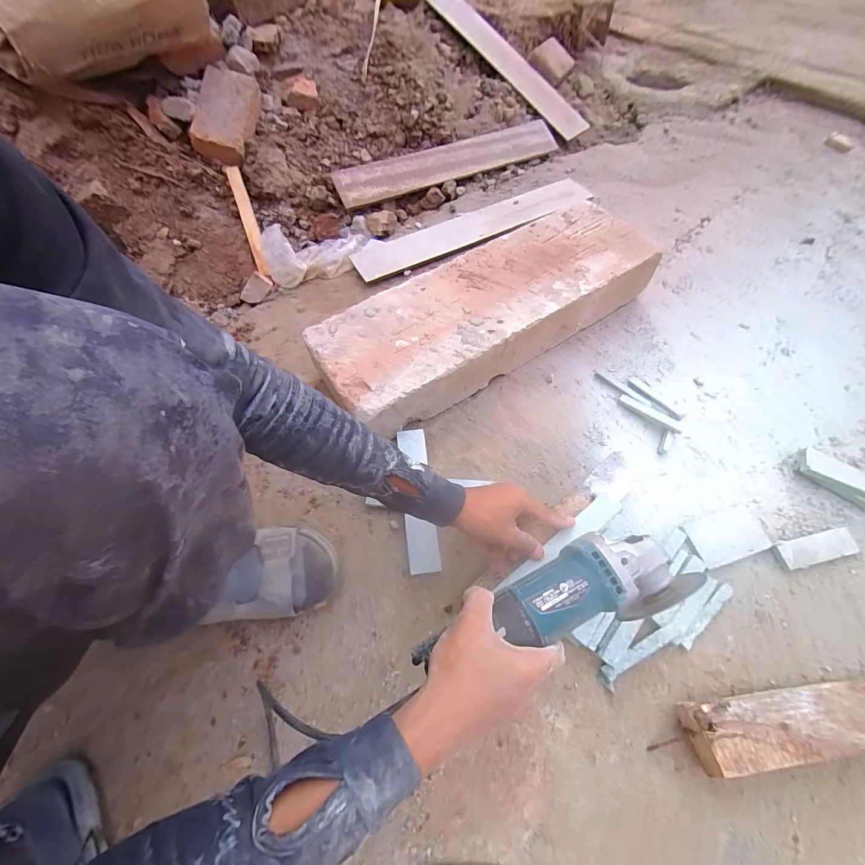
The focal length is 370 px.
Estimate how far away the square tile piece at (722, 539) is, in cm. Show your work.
Edge pixels: (693, 548), (760, 522)
Actual size ≈ 9.5 cm
Apparent size = √((760 - 693)² + (548 - 522)²) = 72 px
Distance = focal length · actual size / apparent size = 370 · 9.5 / 72 = 48.8 cm
